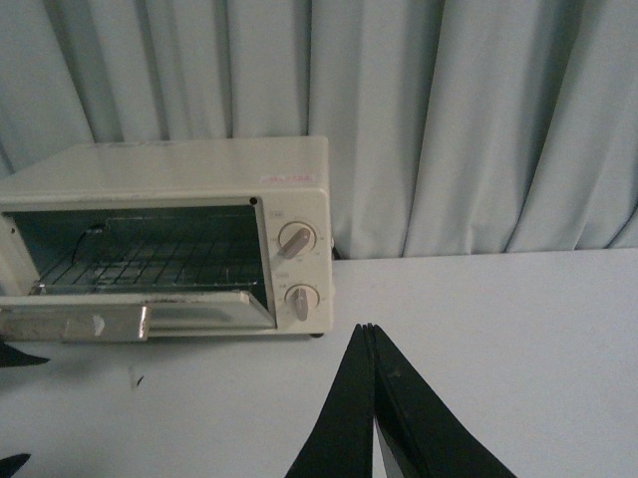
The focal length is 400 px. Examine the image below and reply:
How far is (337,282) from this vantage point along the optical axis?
0.58 metres

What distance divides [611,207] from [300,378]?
1.680 feet

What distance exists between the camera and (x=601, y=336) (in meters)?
0.47

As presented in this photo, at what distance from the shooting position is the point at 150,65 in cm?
49.5

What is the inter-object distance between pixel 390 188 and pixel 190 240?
0.948 feet

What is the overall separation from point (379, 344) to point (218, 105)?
49.3 centimetres

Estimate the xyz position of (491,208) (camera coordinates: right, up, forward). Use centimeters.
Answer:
(25.1, 5.1, 57.5)

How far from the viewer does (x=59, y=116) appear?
20.41 inches

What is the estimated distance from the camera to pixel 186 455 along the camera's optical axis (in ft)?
1.15

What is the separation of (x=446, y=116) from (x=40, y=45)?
1.641 feet

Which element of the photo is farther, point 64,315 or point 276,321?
point 276,321

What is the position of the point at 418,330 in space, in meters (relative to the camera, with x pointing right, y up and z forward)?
(0.121, -0.106, 0.485)

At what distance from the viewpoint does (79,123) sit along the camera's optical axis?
1.728 ft

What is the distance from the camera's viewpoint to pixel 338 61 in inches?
18.46

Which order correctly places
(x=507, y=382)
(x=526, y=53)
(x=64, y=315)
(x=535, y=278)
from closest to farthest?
(x=64, y=315), (x=507, y=382), (x=526, y=53), (x=535, y=278)

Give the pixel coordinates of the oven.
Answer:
[169, 168]

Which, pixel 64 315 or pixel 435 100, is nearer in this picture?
pixel 64 315

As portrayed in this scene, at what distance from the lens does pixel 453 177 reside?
53.7 centimetres
